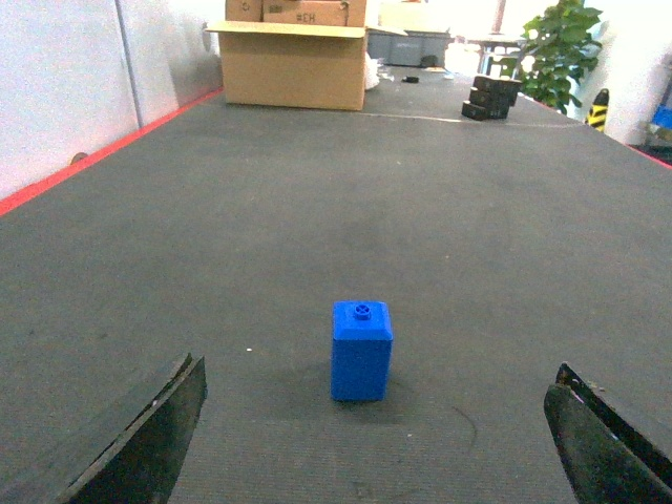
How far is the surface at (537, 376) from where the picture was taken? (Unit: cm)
38.4 cm
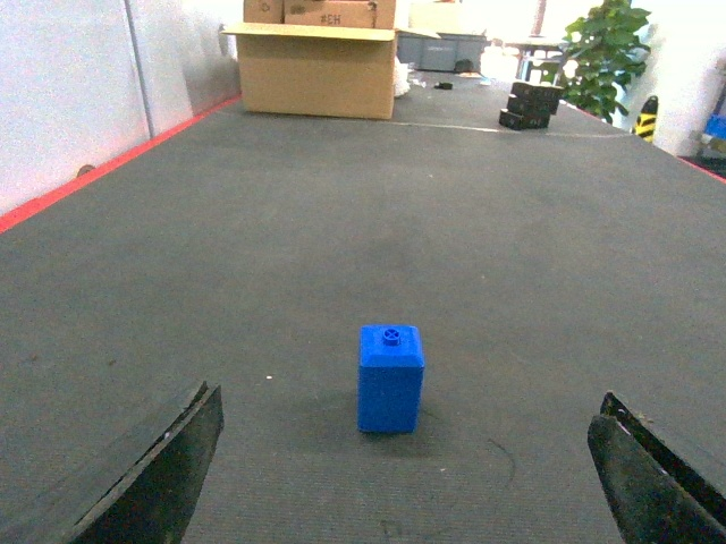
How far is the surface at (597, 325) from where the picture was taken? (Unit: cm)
48.8 cm
